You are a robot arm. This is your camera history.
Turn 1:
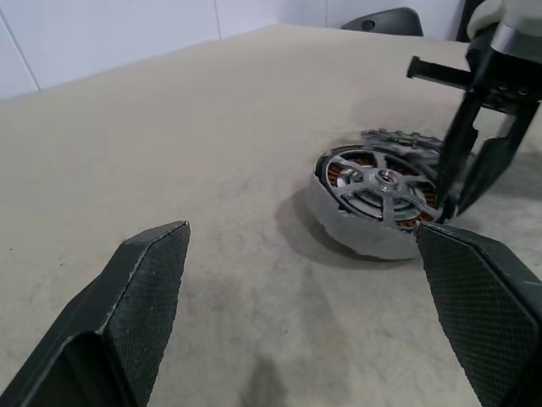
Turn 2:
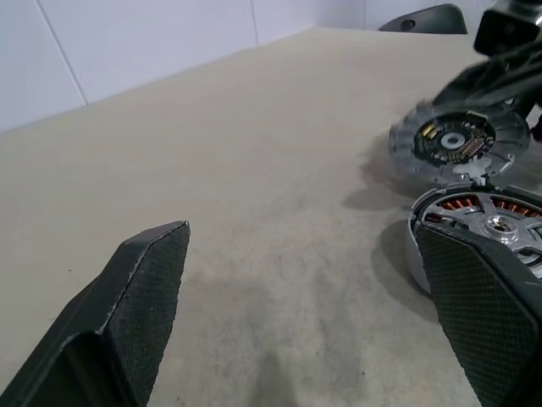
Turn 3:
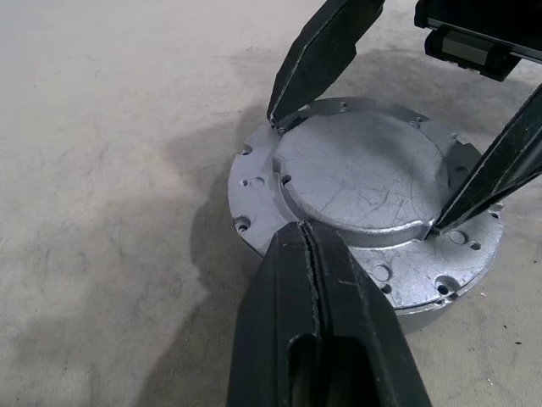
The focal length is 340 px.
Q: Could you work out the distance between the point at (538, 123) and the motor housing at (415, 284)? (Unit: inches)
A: 2.2
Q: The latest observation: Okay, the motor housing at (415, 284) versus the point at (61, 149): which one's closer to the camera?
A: motor housing at (415, 284)
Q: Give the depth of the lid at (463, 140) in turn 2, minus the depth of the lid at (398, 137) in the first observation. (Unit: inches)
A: -1.9
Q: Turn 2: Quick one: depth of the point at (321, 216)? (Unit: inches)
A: 10.3
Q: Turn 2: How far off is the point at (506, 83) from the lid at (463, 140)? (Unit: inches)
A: 2.0
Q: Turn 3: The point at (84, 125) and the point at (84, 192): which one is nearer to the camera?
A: point at (84, 192)
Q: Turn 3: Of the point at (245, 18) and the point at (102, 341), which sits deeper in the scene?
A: point at (245, 18)
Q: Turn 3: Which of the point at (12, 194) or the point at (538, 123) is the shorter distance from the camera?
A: point at (538, 123)
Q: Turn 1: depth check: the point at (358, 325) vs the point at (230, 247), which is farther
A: point at (230, 247)
